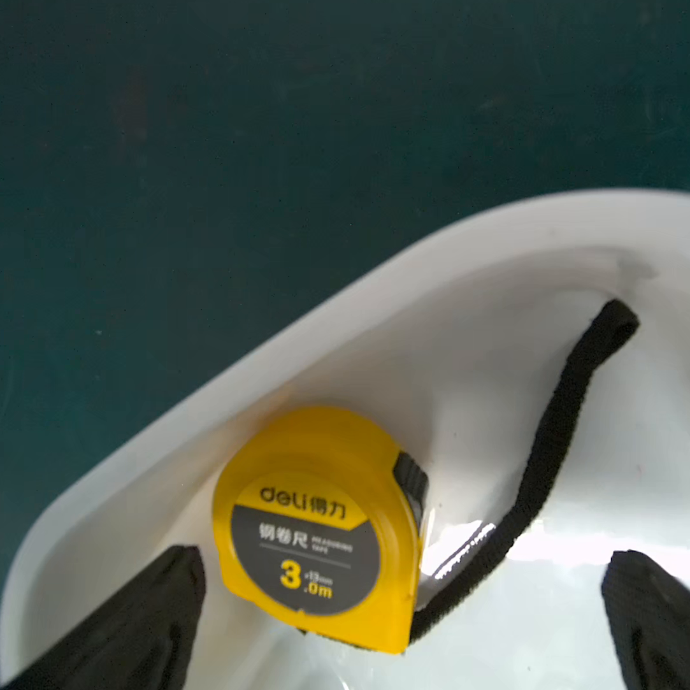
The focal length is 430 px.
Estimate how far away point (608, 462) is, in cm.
11.3
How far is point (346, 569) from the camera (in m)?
0.104
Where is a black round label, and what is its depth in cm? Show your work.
Position in the image: (311, 563)
Opposite edges: (236, 554), (378, 572)
Size in the image = sqrt((378 - 236)^2 + (572 - 554)^2) = 143 px
Real size: about 3.7 cm
Distance = focal length * real size / size in the image = 430 * 3.7 / 143 = 11.1 cm
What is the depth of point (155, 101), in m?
0.126
